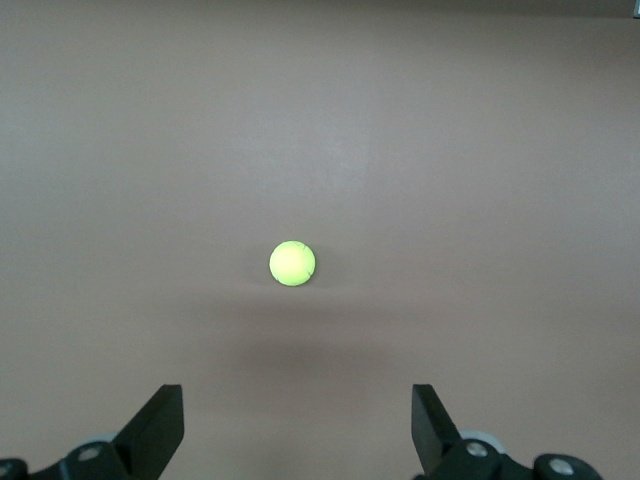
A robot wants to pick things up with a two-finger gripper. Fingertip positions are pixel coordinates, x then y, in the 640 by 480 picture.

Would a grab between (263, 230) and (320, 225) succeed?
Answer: No

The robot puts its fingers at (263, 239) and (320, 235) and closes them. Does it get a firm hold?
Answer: No

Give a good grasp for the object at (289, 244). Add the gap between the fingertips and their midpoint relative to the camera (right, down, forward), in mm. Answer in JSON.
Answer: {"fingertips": [[268, 247], [317, 276]], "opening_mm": 85, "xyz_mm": [-45, 27, 581]}

